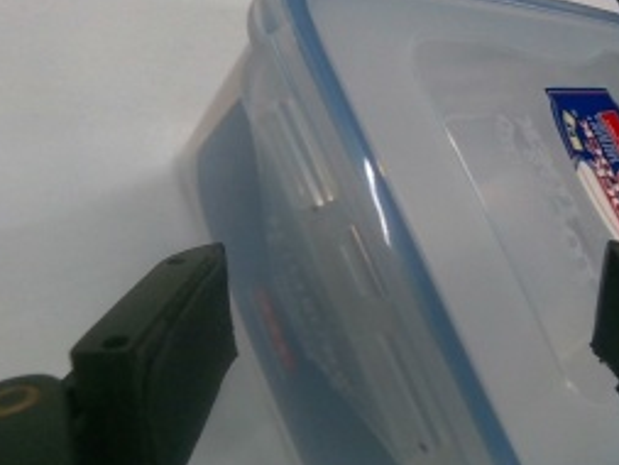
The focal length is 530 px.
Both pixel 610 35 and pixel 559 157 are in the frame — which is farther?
pixel 610 35

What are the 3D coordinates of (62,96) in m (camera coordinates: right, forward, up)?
(-0.060, 0.135, 0.033)

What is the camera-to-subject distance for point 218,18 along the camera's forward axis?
17.4 cm

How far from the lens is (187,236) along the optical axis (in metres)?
0.138

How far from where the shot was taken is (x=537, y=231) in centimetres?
10.6

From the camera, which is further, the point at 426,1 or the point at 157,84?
the point at 157,84

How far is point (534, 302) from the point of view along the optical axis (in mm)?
97

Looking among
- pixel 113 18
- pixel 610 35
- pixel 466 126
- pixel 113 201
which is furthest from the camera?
pixel 610 35

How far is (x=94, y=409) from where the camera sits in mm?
63

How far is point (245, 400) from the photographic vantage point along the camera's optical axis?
0.129 metres

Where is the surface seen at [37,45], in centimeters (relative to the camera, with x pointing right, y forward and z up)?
(-6.6, 13.7, 4.6)

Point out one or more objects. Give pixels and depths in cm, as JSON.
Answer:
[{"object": "box", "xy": [431, 194], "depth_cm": 9.4}]

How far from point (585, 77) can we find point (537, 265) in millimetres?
82

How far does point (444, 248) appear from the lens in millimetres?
91

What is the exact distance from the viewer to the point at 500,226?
0.330 feet

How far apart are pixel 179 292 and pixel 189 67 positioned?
0.102 m

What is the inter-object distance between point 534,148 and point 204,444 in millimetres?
100

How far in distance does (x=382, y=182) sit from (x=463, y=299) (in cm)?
2.4
